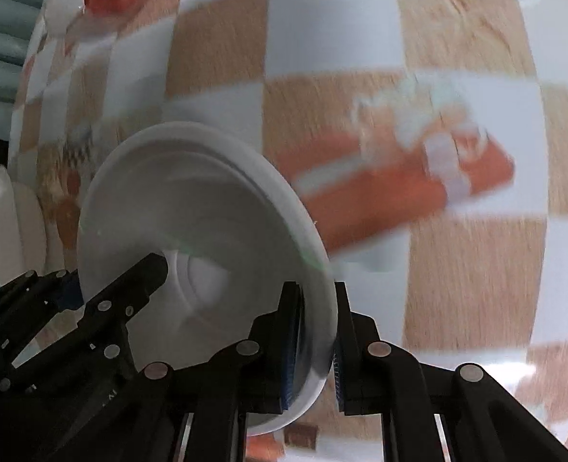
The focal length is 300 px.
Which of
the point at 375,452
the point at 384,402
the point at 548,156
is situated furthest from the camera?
the point at 375,452

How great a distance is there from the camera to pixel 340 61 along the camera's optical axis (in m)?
0.120

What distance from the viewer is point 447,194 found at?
0.113 m

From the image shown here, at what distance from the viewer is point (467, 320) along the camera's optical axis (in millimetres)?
114

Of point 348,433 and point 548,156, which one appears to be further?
point 348,433

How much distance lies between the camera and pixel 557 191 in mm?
92

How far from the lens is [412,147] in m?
0.115

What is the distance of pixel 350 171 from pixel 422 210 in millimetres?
36

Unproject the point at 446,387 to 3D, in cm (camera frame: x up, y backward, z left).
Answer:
(-4.2, -6.1, -4.1)

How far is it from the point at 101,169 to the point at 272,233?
87 millimetres

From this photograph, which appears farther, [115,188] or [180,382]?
[115,188]

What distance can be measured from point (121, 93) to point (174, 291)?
0.135m

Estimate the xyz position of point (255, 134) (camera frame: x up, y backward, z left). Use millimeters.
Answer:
(46, -137, 14)

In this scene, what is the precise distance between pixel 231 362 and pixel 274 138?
0.100 metres

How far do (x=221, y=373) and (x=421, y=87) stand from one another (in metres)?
0.133

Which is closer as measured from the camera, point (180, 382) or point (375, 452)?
point (180, 382)

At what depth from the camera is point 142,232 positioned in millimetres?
147

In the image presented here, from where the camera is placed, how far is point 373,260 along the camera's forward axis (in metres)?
0.125

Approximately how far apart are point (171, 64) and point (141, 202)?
0.086m

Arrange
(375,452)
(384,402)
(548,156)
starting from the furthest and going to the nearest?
1. (375,452)
2. (548,156)
3. (384,402)

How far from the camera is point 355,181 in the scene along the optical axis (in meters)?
0.125

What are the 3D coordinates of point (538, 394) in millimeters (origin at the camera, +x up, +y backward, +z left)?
(-99, -102, -140)

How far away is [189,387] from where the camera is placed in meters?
0.069
